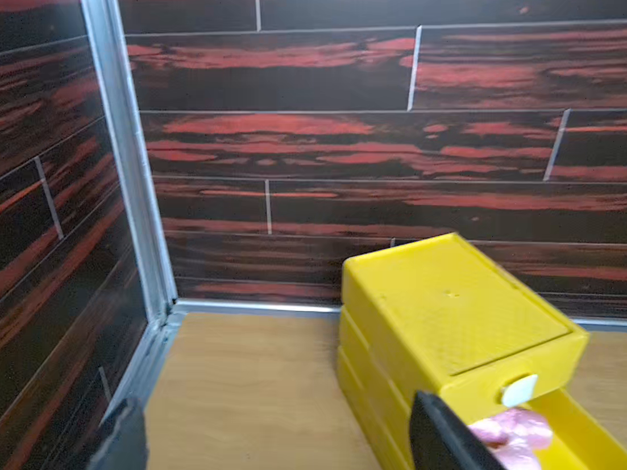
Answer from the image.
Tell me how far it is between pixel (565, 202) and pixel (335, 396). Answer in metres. The direct distance between pixel (565, 202) and pixel (335, 396) works out to 0.467m.
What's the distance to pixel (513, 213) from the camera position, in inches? The camera sees pixel (513, 213) at a depth of 26.4in.
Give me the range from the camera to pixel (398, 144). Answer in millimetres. Pixel (398, 144) sits 607mm from the camera.
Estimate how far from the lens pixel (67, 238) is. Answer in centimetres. In this image, the depth of pixel (67, 238) is roughly 48.6cm.
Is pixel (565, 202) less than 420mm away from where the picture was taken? Nope
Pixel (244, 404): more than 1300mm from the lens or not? Nope
